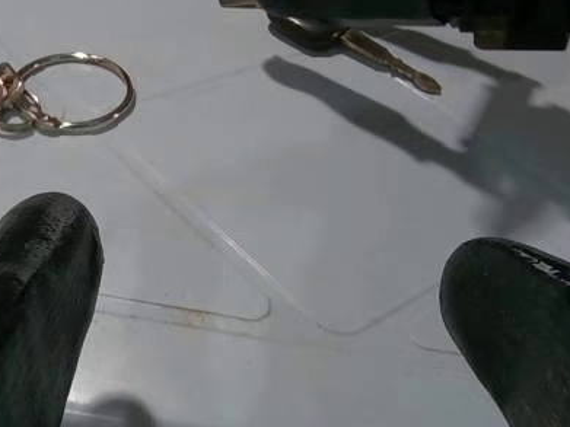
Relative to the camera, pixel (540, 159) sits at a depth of 23.2 centimetres.
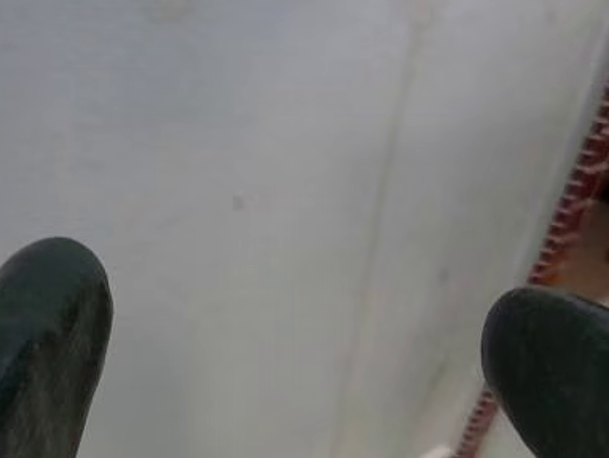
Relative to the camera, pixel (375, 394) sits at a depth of 83.4 centimetres.
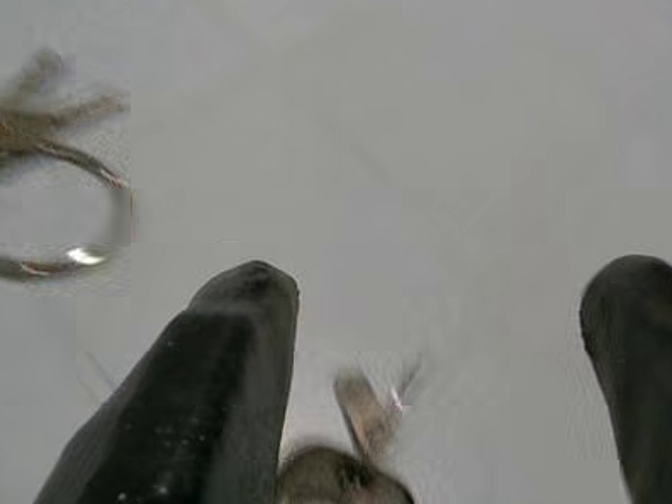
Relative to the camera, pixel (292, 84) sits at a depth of 23.9 centimetres.
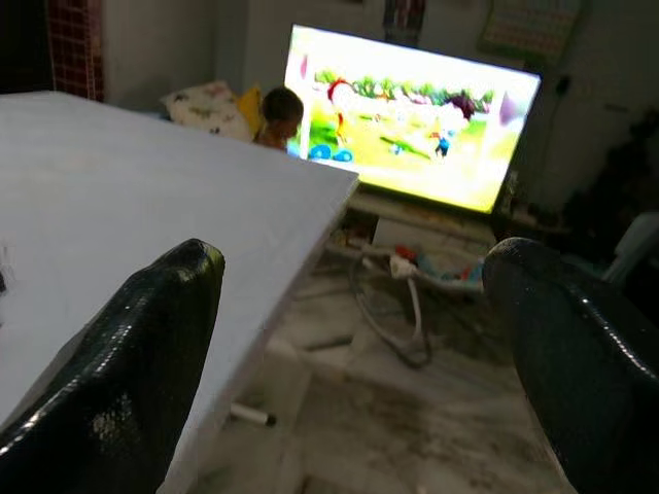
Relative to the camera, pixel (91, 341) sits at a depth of 6.1 centimetres.
